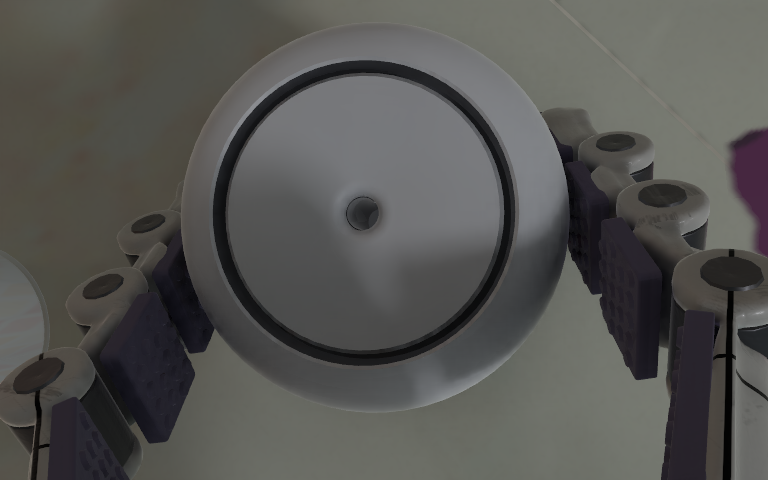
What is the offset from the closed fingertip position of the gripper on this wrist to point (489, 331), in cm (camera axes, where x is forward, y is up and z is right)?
(-4.4, -2.4, 1.8)

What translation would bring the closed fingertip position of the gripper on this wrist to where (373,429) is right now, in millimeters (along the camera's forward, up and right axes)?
(71, -77, -4)

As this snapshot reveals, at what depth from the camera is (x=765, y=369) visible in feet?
0.27

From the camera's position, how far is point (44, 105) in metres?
0.24

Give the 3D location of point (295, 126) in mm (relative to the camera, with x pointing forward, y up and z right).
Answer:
(111, 21, -16)

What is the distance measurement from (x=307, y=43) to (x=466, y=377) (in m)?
0.07

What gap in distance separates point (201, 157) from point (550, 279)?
0.222 ft

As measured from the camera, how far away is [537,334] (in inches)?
8.43

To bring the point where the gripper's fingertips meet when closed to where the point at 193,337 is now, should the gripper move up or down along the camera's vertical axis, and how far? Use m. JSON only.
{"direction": "down", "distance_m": 0.029}

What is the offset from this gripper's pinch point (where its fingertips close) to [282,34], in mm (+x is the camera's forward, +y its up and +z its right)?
(77, 68, -38)

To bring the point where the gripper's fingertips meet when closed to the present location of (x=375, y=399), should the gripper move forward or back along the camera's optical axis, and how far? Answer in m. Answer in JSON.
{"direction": "back", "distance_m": 0.040}

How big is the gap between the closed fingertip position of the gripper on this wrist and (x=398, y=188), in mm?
42

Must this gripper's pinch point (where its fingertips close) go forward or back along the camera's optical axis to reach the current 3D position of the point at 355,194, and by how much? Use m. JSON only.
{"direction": "back", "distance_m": 0.039}

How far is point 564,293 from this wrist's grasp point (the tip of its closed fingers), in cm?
9.4

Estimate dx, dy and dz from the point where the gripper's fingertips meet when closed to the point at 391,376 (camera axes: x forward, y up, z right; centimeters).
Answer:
(-4.3, -3.3, 0.1)

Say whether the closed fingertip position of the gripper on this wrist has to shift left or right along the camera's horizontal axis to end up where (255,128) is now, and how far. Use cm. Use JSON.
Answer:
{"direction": "left", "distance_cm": 2.4}

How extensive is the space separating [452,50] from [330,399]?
0.220ft

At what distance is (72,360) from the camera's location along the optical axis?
0.10m

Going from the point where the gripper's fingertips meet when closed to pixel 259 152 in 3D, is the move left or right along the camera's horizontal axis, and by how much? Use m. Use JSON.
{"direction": "left", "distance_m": 0.023}

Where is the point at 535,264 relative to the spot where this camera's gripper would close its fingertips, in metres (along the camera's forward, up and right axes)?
(-0.044, -0.013, 0.026)
